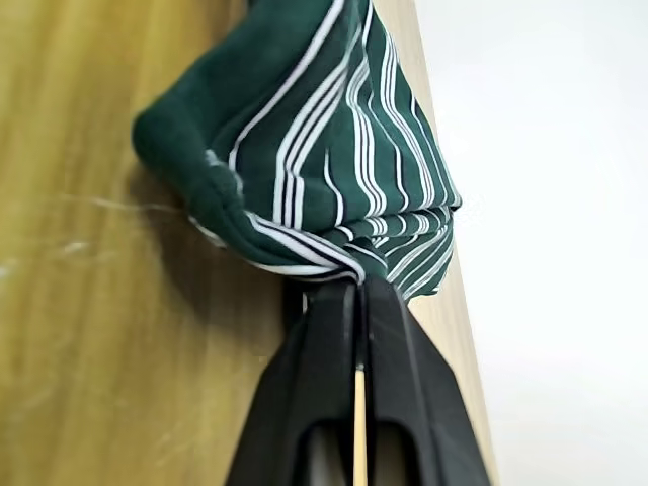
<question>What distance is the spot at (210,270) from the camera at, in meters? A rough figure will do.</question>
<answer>0.11</answer>
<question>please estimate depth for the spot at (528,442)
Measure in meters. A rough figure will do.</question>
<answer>0.56</answer>
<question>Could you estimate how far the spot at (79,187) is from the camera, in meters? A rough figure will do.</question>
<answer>0.08</answer>
